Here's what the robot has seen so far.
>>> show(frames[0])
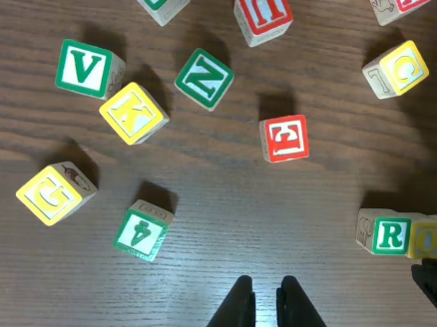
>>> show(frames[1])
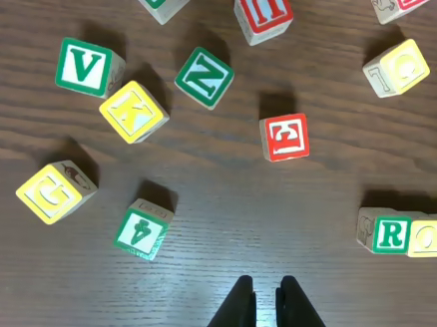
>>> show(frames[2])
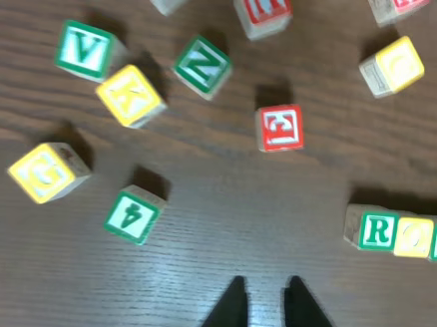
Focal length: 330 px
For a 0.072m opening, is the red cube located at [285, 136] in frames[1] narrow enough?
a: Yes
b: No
a
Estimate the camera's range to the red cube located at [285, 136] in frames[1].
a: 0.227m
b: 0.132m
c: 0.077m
a
